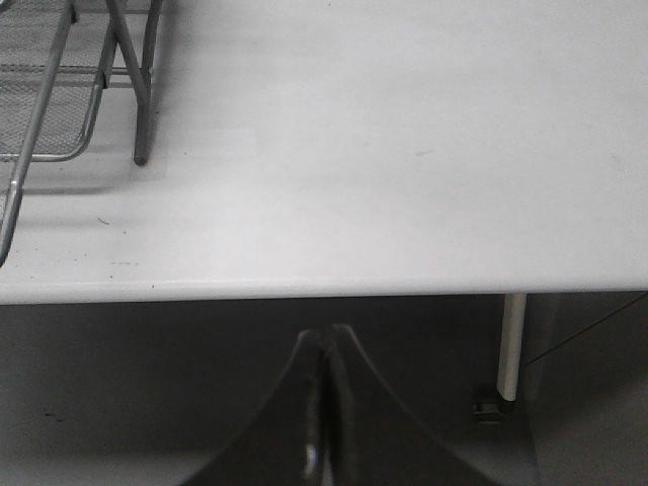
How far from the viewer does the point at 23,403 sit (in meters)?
1.063

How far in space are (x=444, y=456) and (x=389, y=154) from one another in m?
0.390

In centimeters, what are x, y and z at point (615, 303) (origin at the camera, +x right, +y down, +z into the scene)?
(36.1, 8.8, 61.7)

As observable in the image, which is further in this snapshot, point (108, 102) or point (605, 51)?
point (605, 51)

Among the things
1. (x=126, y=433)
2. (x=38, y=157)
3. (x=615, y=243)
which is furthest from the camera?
(x=126, y=433)

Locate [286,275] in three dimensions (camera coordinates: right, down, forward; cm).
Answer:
(-2.7, 3.4, 38.3)

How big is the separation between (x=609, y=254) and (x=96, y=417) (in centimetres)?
102.3

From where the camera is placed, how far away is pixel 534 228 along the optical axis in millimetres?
410

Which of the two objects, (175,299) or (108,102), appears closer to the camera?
(175,299)

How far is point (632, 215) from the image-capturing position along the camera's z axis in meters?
0.420

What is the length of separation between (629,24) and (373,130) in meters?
0.316

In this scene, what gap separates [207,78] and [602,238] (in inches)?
14.71

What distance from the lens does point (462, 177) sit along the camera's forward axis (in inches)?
16.97

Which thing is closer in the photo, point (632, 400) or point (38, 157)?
point (38, 157)

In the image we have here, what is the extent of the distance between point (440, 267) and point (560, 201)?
0.124 metres

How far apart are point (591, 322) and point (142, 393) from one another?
0.867 metres

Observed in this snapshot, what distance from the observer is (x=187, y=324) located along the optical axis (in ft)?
3.304

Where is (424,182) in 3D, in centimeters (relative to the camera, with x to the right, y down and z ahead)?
(8.9, -4.2, 42.7)

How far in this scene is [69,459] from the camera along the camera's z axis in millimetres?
1021

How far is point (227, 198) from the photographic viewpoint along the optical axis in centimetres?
41.2

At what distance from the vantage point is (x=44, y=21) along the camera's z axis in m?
0.485

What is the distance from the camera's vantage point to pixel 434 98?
0.472m

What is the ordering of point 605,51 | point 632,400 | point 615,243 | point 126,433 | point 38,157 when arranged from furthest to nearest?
point 126,433 > point 632,400 > point 605,51 > point 615,243 > point 38,157
